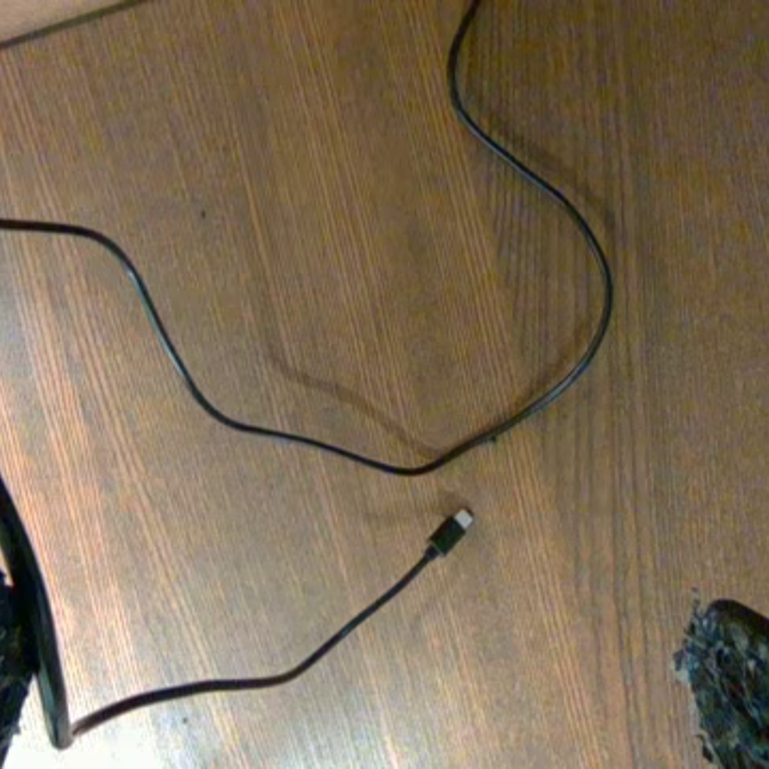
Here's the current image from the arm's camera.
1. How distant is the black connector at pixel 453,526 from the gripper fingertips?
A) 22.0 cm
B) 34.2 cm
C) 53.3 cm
A)
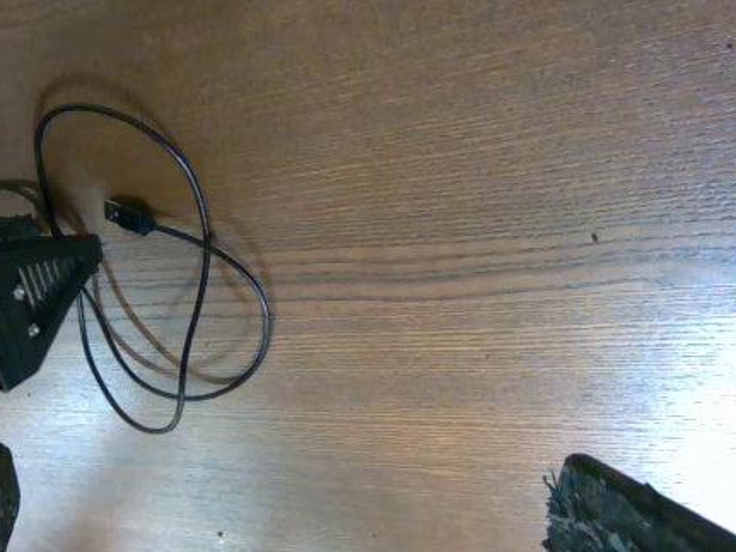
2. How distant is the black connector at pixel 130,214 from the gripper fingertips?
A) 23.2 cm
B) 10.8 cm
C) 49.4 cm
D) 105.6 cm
A)
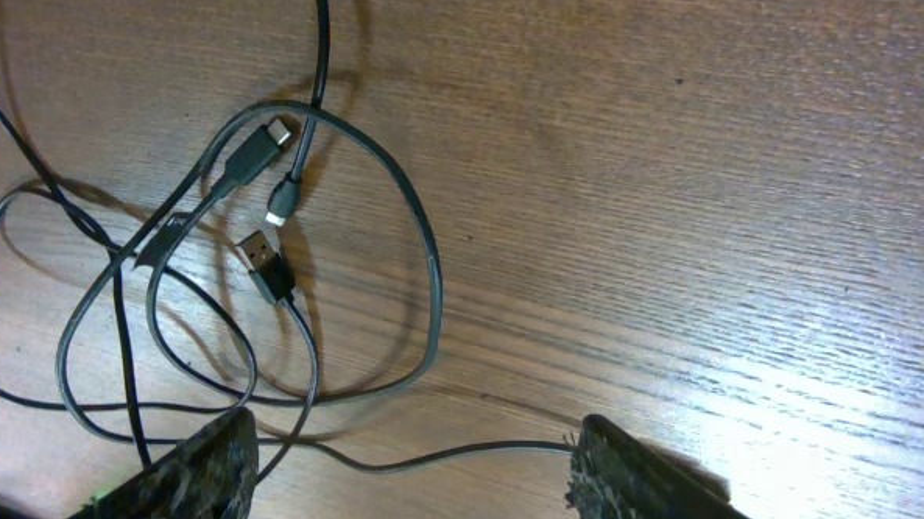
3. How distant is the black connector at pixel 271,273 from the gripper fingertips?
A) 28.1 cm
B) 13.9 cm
B)
